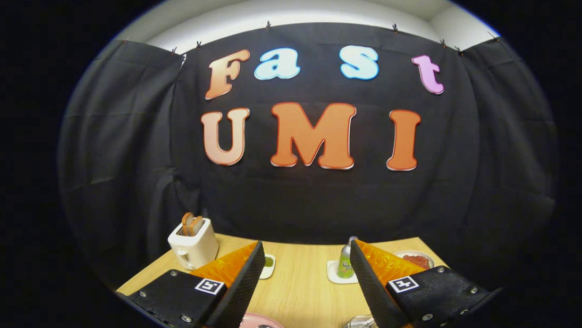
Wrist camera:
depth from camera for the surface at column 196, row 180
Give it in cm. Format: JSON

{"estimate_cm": 92.2}

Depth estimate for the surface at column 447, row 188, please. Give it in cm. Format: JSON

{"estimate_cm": 62.5}

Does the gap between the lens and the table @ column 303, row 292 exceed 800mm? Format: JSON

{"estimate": false}

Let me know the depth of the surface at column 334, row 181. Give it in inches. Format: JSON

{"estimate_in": 29.7}

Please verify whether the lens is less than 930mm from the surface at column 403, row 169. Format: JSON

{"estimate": true}

